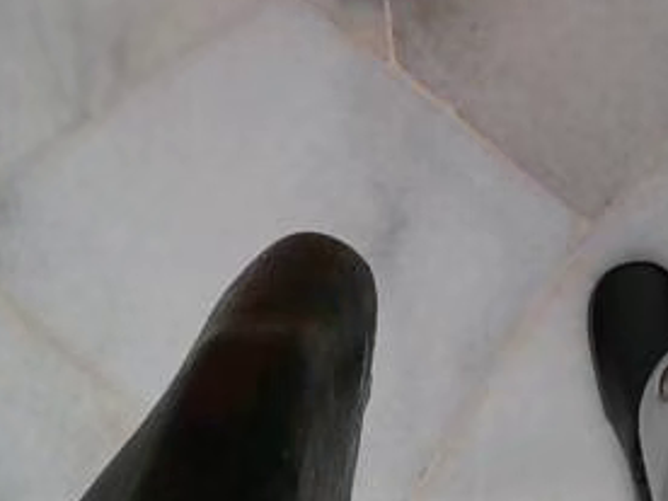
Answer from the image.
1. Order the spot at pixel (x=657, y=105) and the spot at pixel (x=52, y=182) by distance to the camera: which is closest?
spot at pixel (x=657, y=105)
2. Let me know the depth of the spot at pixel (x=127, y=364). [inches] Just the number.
27.4
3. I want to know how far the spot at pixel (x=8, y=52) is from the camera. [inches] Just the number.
28.5
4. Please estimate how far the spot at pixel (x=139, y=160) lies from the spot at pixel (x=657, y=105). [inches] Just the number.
13.8
